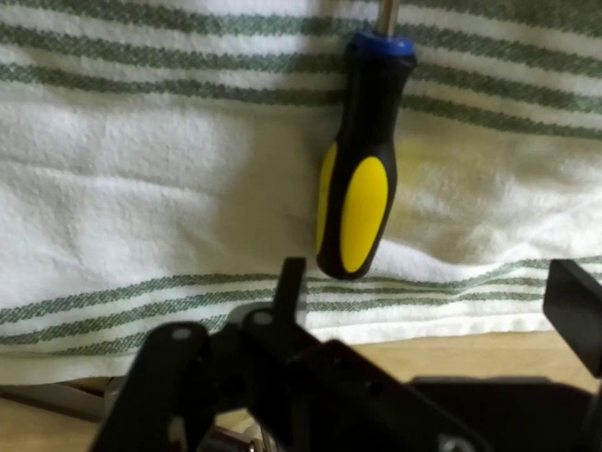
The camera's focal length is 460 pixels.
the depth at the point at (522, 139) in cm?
17.2 cm
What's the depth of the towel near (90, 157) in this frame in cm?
17.1 cm
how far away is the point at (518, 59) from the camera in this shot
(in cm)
15.5 cm
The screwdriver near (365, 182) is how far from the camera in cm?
16.9 cm
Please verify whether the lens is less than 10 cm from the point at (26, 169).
no
